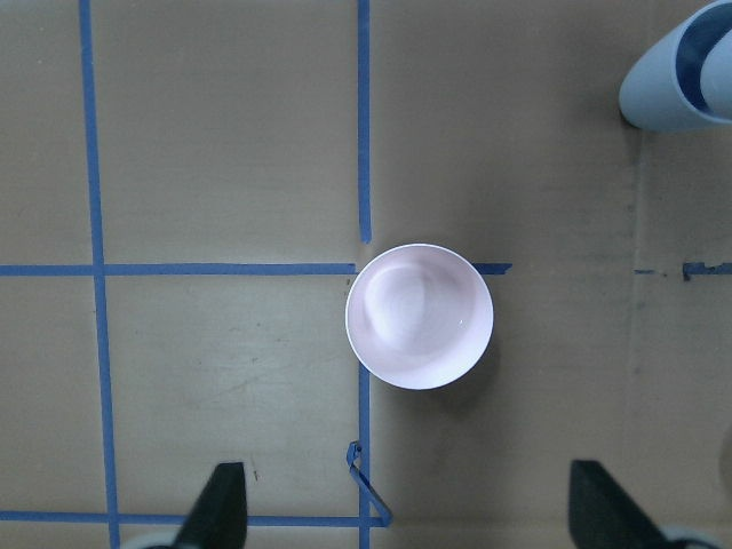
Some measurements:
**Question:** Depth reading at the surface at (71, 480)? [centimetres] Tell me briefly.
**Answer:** Depth: 49.7 centimeters.

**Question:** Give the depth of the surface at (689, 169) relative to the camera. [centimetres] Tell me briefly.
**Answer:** The camera is 44.8 centimeters from the surface at (689, 169).

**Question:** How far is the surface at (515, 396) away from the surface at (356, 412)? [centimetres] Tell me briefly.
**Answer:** Estimated: 14.4 centimeters.

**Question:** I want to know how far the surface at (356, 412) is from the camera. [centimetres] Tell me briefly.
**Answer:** Looks like 48.1 centimeters.

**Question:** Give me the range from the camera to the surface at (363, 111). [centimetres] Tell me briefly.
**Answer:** 45.1 centimeters.

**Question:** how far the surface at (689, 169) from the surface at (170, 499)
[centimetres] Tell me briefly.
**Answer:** About 55.0 centimeters apart.

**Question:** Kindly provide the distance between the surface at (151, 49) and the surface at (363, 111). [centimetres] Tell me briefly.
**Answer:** It comes to 18.8 centimeters.

